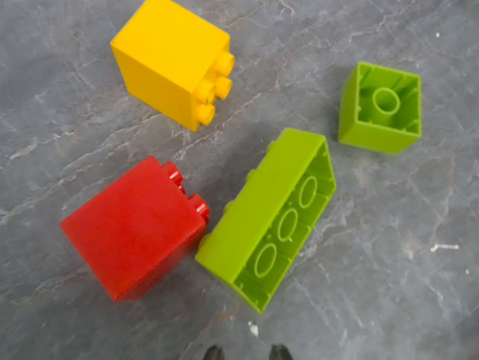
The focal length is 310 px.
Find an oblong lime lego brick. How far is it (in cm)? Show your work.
Pixel: (249, 250)
Opposite edges: (227, 283), (325, 138)
Apparent span = √((325 - 227)² + (283 - 138)²) = 175 px
Actual span ≈ 6.4 cm
Distance = focal length × actual span / apparent span = 310 × 6.4 / 175 = 11.3 cm
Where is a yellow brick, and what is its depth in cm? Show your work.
Pixel: (173, 56)
Opposite edges: (148, 104), (199, 17)
Apparent span = √((199 - 148)² + (104 - 17)²) = 101 px
Actual span ≈ 4.3 cm
Distance = focal length × actual span / apparent span = 310 × 4.3 / 101 = 13.2 cm
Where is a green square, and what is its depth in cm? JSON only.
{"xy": [381, 125], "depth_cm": 14.8}
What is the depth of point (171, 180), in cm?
11.3
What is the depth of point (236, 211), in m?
0.116
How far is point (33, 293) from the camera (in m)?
0.126
